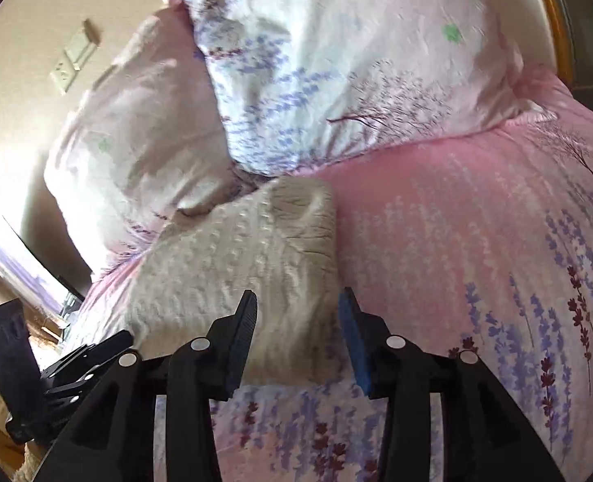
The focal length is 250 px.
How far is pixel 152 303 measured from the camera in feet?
0.67

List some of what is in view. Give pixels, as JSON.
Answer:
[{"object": "wall socket", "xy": [72, 62]}]

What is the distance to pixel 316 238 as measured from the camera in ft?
0.55

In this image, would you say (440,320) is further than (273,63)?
No

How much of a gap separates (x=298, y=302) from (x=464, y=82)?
262 mm

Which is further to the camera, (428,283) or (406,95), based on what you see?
(406,95)

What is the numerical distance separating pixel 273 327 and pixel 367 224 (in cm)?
12.9

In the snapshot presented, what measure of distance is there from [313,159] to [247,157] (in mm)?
85

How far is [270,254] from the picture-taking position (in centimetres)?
17.7

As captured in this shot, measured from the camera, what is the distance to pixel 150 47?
22.4cm

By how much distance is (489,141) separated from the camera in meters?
0.21

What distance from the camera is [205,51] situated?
225 millimetres

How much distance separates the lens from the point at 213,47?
22.1 centimetres

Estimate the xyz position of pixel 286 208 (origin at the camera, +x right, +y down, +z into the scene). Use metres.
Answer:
(-0.009, -0.028, 0.219)

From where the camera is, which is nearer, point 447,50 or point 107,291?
point 447,50

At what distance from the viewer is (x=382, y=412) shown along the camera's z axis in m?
0.12

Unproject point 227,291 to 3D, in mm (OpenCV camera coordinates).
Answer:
(-50, 37, 175)

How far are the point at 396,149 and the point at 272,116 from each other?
0.15 meters
